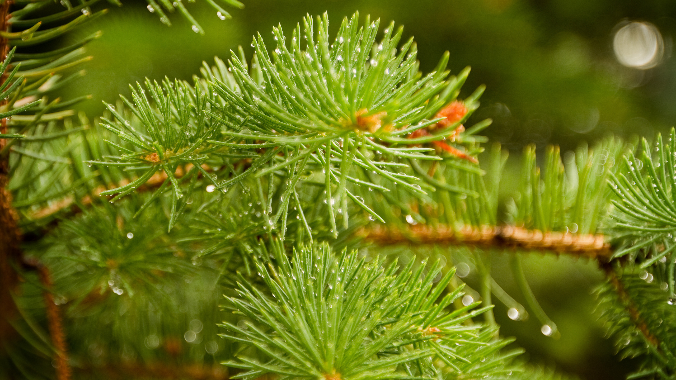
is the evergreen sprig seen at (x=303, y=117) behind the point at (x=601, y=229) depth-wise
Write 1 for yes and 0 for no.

0

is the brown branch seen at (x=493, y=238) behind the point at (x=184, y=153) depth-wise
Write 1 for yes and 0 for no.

1

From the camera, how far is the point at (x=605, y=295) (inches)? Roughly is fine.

roughly 6 inches

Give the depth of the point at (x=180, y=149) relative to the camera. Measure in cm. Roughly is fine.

roughly 11 centimeters

